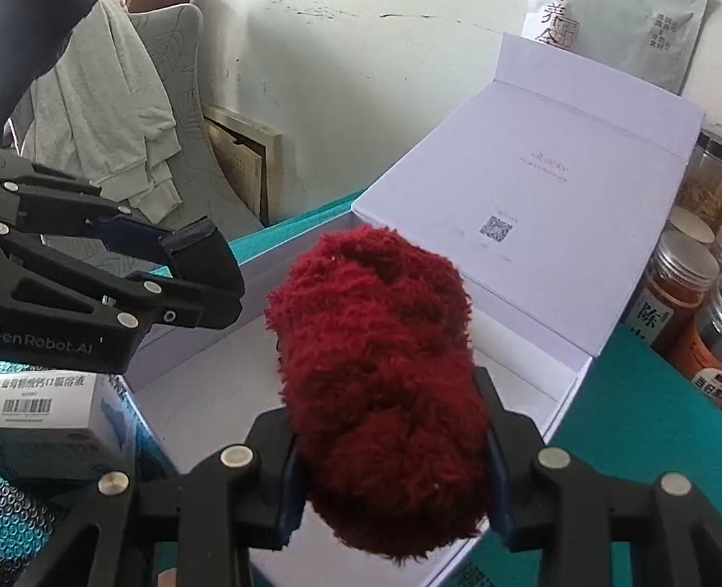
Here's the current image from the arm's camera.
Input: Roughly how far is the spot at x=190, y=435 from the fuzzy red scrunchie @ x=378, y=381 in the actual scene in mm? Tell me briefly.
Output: approx 214 mm
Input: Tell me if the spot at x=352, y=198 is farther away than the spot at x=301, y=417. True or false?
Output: True
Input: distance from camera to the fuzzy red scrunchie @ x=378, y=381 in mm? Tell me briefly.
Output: Roughly 90 mm.
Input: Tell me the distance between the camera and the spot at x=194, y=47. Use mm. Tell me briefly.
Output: 722 mm, roughly.
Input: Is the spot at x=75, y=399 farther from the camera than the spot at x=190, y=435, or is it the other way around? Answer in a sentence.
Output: That's the spot at x=190, y=435.
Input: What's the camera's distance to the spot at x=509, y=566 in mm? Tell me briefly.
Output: Approximately 201 mm.
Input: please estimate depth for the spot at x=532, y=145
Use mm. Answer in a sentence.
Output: The camera is 341 mm from the spot at x=532, y=145.
